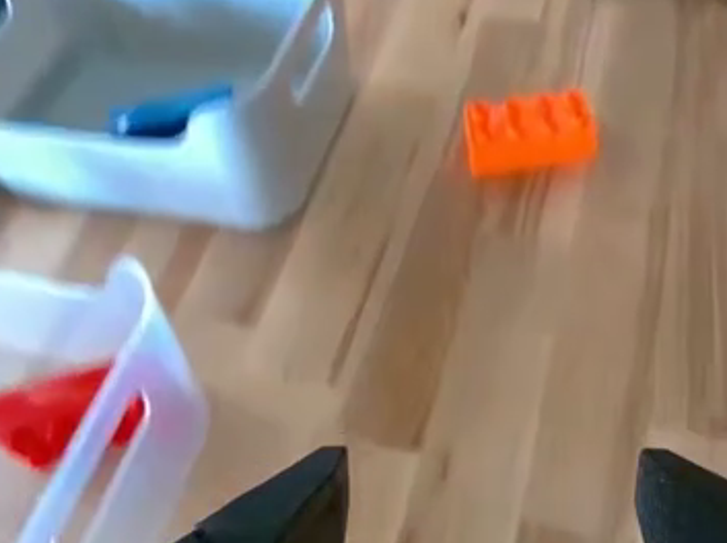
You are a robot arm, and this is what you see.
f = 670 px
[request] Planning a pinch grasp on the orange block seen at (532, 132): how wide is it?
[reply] 1.4 in
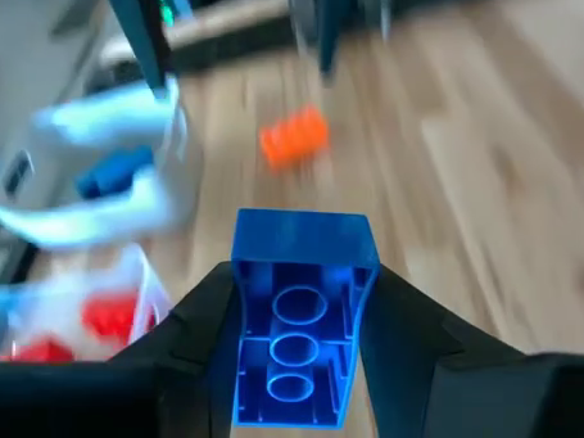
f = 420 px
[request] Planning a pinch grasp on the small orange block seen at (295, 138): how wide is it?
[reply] 1.6 in
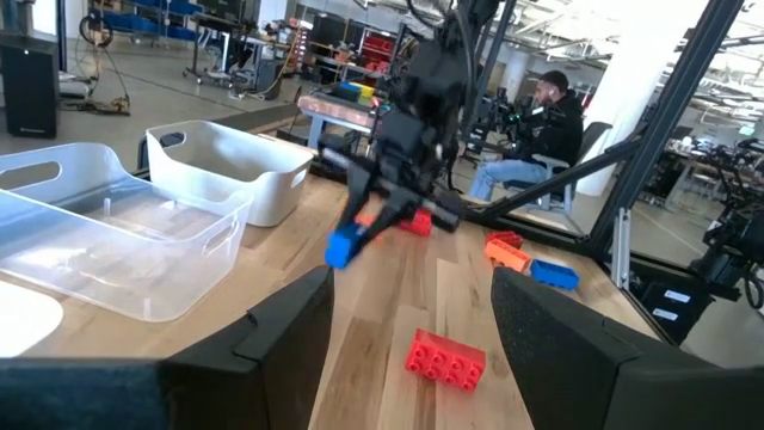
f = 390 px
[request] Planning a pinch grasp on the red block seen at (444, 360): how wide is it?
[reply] 1.4 in
